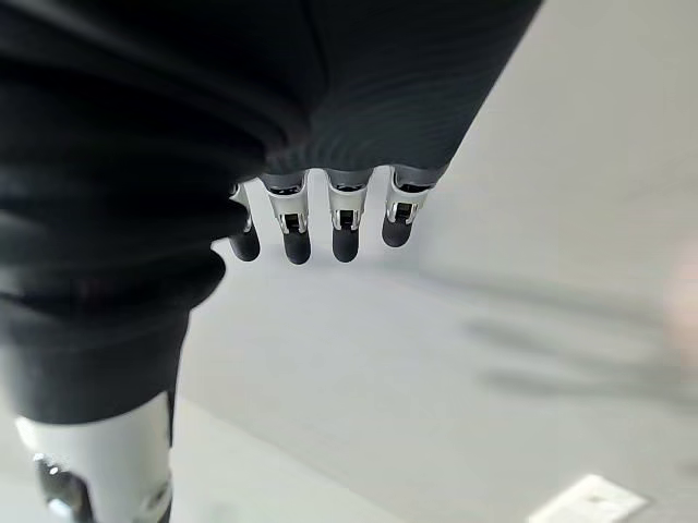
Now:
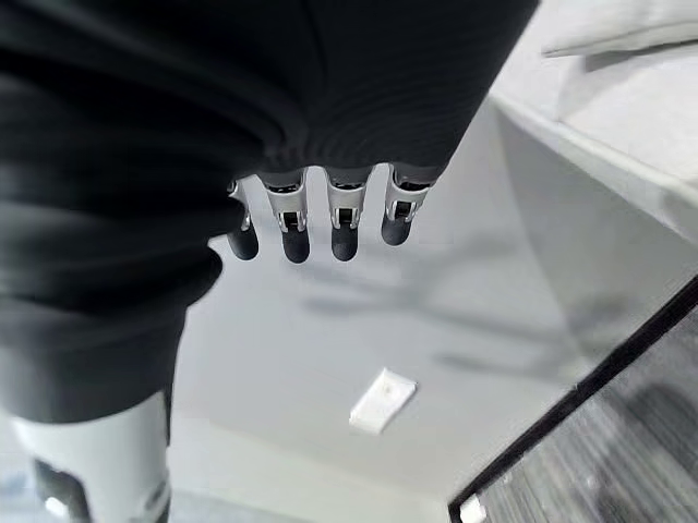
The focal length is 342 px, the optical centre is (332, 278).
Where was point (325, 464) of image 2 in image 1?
out of view
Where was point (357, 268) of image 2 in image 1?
[582, 371]
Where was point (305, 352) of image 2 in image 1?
[477, 459]
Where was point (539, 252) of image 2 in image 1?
out of view
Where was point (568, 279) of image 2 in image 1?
out of view
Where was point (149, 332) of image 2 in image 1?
on the gripper
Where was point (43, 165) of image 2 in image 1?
on the gripper
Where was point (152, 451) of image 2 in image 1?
on the gripper
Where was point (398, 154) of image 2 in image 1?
on the gripper
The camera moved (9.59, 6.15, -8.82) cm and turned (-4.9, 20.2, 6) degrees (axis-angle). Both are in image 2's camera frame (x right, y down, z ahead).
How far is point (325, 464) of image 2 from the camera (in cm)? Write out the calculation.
Match in image 1: out of view, so can't triangulate
Depth by eye ~ 74.1 cm
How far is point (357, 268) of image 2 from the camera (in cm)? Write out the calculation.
Match in image 1: (582, 371)
Lens distortion: small
With the camera's turn undone = (582, 371) rotated by (4.9, -20.2, -6) degrees = (433, 311)
Parallax in x = 433 - 357 = 76 px
Pixels from centre = 433 - 332 = 101 px
Depth = (focal length * move right - pixels from centre * move ahead) / parallax = (342 * 9.59 - 101 * (-8.82)) / 76 = (3279.78 - (-890.82)) / 76 = 4170.6 / 76 = 54.9 cm
